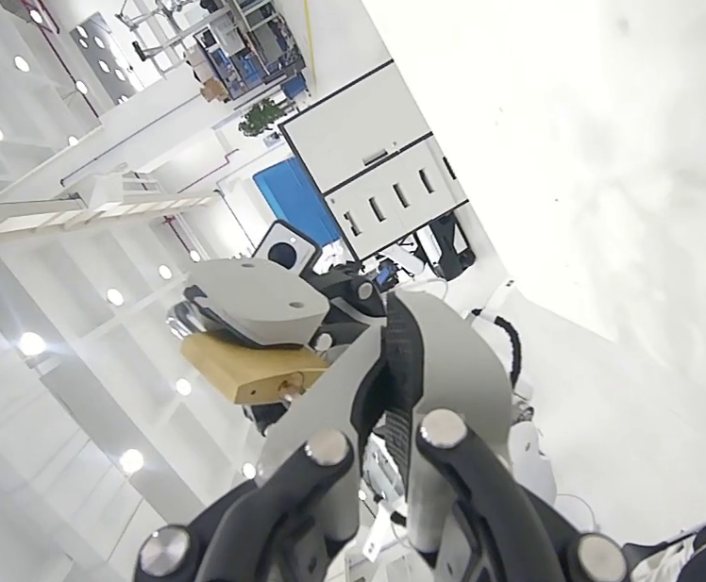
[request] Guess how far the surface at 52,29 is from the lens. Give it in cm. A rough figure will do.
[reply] 601 cm
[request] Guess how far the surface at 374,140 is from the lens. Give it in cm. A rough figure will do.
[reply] 208 cm
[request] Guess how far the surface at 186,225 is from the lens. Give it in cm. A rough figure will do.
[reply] 708 cm
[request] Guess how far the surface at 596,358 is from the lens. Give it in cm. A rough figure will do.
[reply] 228 cm
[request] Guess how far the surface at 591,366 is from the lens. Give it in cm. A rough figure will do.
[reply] 237 cm
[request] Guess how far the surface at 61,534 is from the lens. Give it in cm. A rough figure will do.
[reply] 372 cm
